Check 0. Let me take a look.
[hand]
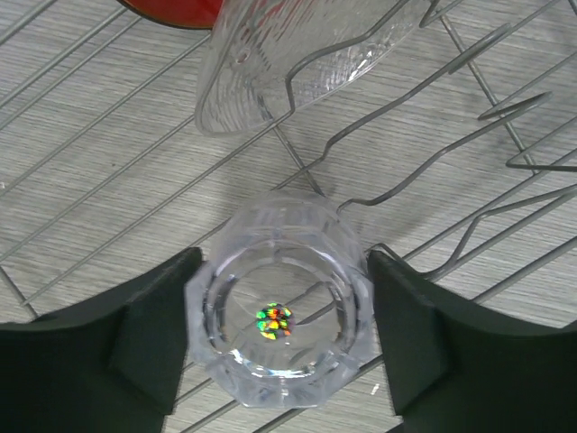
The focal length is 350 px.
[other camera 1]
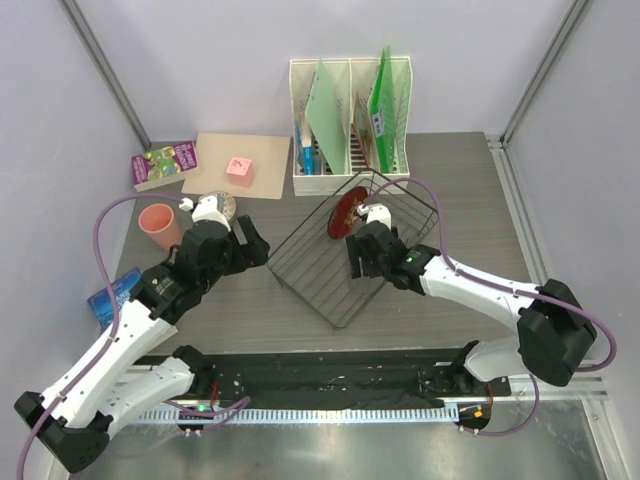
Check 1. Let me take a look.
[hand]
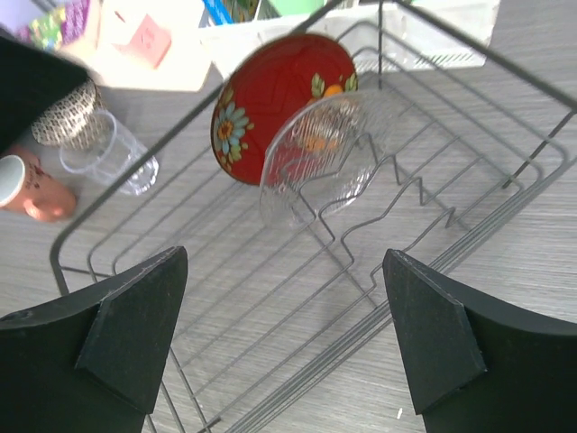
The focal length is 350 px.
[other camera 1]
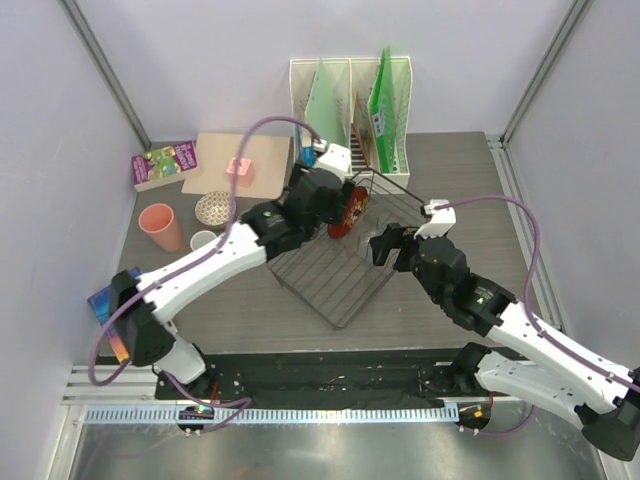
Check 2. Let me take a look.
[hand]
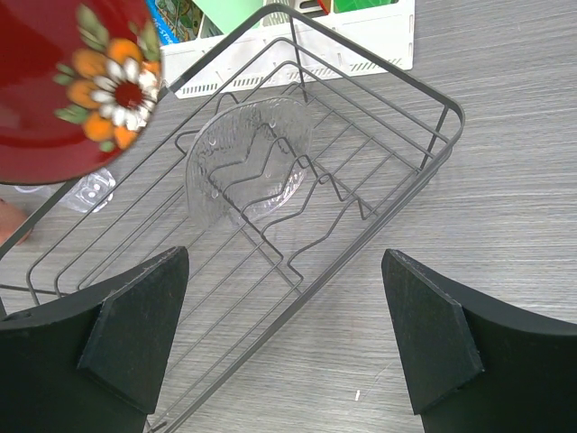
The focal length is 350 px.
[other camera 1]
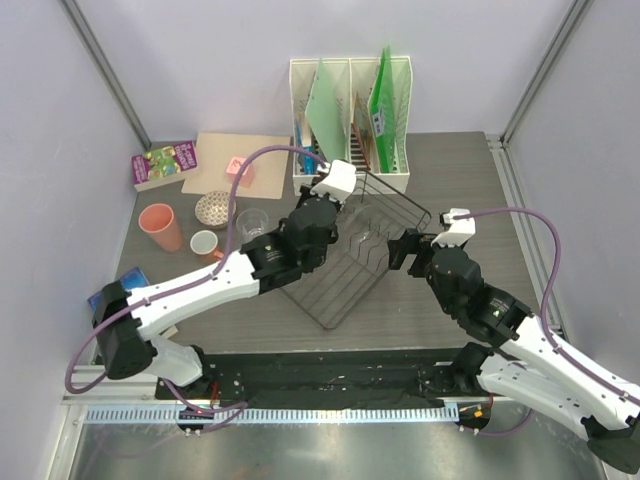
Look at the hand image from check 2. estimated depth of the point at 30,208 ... 20.5 inches.
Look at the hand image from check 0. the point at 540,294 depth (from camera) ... 8.9 inches.
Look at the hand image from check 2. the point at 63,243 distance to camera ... 18.7 inches.
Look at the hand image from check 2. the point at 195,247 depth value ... 16.2 inches.
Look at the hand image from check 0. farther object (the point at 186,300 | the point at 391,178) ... The point at 391,178.
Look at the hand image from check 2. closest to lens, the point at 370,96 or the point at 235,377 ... The point at 235,377.
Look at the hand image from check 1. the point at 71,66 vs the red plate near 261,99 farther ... The red plate near 261,99.
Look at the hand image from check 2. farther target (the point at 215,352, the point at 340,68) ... The point at 340,68.
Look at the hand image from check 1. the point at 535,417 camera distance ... 2.5 inches.
